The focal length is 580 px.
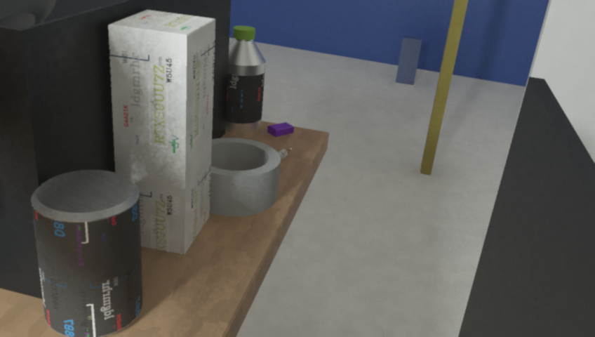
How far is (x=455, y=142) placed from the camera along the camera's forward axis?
8.915 ft

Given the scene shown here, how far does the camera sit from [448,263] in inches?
70.05

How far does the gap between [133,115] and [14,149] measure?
105 mm

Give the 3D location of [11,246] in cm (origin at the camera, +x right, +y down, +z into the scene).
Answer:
(-22.6, 6.1, 45.5)

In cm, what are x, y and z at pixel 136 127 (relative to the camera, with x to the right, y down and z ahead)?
(-13.9, -3.5, 49.7)

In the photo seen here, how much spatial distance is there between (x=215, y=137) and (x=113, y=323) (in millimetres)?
387

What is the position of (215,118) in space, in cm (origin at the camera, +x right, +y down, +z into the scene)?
(-11.0, -6.7, 76.8)

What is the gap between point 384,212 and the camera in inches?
80.18

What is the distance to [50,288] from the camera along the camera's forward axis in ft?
1.363

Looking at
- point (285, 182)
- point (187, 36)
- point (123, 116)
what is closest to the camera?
point (187, 36)

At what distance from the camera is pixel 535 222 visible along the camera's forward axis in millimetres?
607

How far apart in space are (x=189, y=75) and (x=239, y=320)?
212 millimetres

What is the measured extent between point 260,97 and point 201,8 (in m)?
0.196

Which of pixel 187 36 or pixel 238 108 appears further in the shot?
pixel 238 108

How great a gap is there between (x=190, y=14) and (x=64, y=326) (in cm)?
35.4

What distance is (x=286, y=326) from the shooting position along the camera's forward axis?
1452 millimetres

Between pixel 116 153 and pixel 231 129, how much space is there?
1.062 feet

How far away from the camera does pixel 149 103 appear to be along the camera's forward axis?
0.485 metres

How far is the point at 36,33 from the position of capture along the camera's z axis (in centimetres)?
38.9

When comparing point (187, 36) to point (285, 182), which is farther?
point (285, 182)

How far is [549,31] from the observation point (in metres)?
1.576

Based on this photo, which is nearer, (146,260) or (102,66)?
(102,66)

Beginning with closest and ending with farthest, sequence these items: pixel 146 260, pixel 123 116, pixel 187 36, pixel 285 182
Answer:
pixel 187 36
pixel 123 116
pixel 146 260
pixel 285 182
